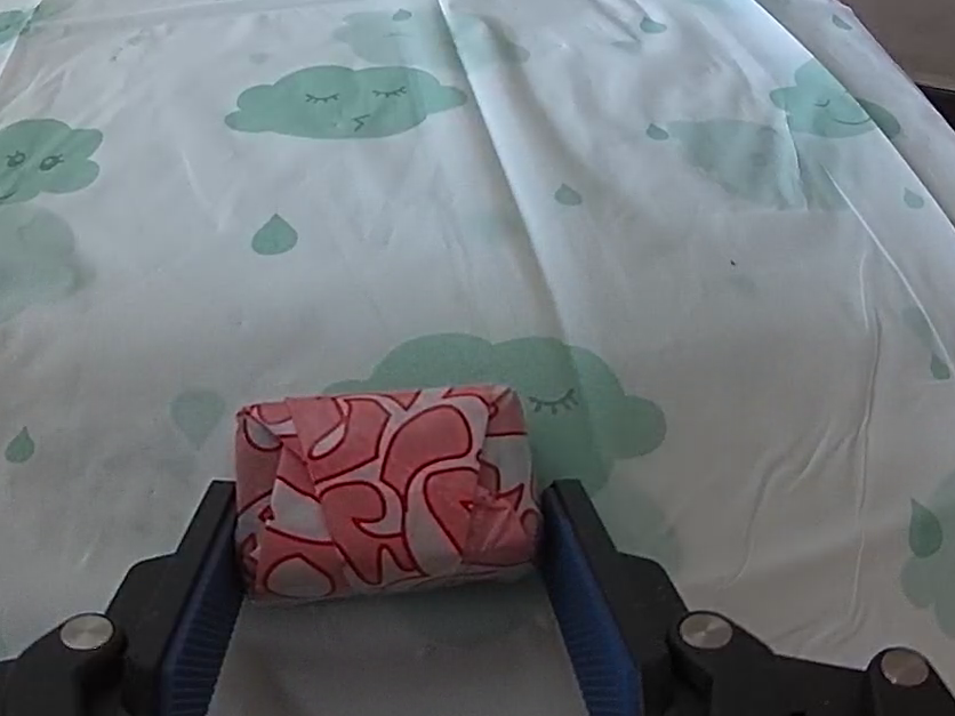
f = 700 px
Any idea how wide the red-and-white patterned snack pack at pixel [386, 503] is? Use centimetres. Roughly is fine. 3
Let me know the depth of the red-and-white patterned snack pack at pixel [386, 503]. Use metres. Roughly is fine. 0.10
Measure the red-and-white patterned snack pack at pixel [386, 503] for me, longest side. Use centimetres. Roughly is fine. 5
